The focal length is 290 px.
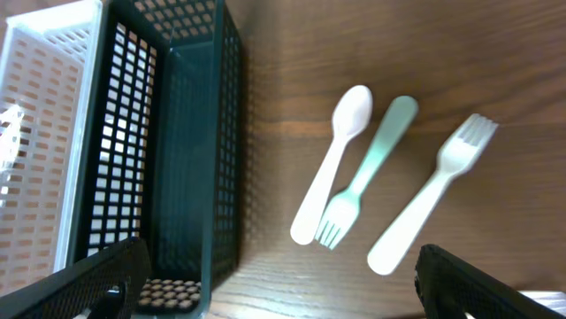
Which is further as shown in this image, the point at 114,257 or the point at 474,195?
the point at 474,195

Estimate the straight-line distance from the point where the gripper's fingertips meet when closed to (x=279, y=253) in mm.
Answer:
189

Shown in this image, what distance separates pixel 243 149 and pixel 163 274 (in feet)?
0.502

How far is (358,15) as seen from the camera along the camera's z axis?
305mm

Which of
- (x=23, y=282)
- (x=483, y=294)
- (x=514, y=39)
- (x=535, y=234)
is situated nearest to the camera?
(x=483, y=294)

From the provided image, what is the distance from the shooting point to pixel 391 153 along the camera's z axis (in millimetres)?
269

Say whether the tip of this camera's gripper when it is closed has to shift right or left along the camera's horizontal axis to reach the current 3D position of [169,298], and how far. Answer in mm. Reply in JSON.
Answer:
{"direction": "left", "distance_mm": 89}

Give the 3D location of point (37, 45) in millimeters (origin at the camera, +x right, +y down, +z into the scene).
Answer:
(-273, -126, 320)

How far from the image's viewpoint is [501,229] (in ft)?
0.773

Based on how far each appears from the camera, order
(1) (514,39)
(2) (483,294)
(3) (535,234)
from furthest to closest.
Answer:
(1) (514,39), (3) (535,234), (2) (483,294)

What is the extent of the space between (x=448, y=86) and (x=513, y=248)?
149 millimetres

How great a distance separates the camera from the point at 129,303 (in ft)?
0.287

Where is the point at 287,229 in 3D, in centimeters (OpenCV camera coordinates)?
(0.7, 6.8, 27.8)

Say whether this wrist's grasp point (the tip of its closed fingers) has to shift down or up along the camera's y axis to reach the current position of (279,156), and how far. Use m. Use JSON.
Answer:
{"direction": "up", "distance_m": 0.037}

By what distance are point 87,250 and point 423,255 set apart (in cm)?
26.3

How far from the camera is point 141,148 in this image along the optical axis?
0.309 metres

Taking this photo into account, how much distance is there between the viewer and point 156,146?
0.328 m

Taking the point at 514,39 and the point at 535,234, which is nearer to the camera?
the point at 535,234

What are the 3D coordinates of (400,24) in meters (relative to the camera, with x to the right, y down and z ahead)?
(0.123, -0.137, 0.292)

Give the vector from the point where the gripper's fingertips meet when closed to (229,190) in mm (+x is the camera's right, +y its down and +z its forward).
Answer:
(-45, -6, 163)

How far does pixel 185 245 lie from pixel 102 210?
0.085 meters

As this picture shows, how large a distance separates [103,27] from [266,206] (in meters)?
0.233

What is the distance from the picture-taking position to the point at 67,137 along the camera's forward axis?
0.353 metres

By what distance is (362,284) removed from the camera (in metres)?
0.253

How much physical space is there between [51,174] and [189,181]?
0.172 m

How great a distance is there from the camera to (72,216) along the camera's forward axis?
0.235 metres

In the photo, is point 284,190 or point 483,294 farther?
point 284,190
